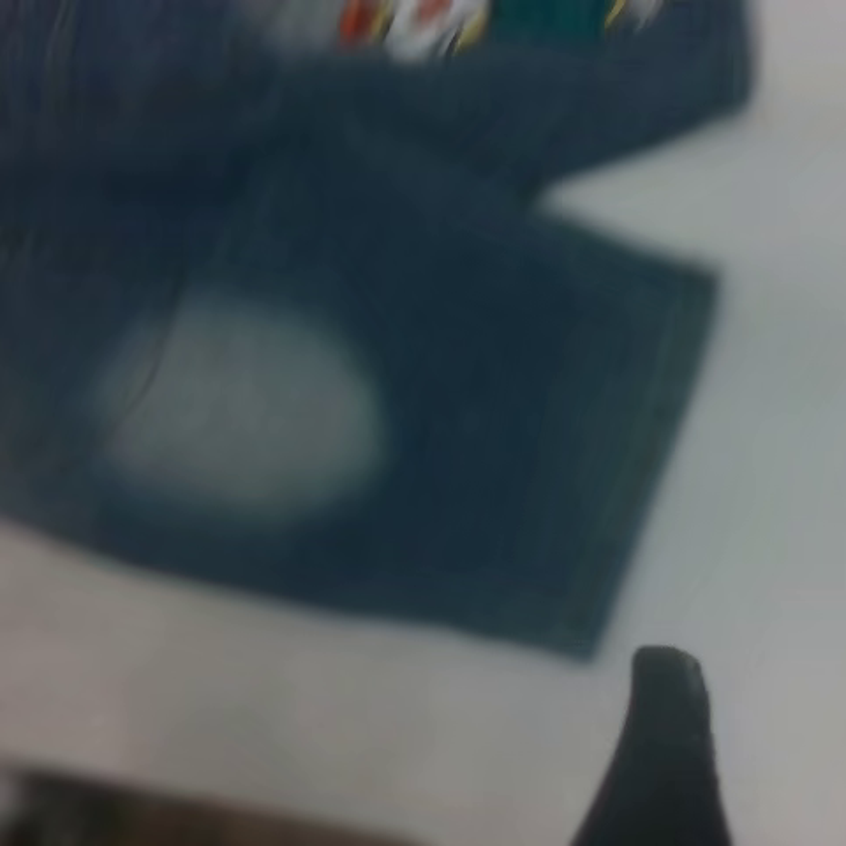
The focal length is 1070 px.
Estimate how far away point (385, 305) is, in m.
0.520
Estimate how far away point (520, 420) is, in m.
0.486
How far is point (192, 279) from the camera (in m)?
0.549
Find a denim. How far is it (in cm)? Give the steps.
Pixel: (312, 371)
Edges: (373, 57), (373, 612)
Size in the image = 612 - 57 = 555 px
Real size ≈ 27.4 cm
Depth = focal length · real size / size in the image = 1070 · 27.4 / 555 = 52.8 cm
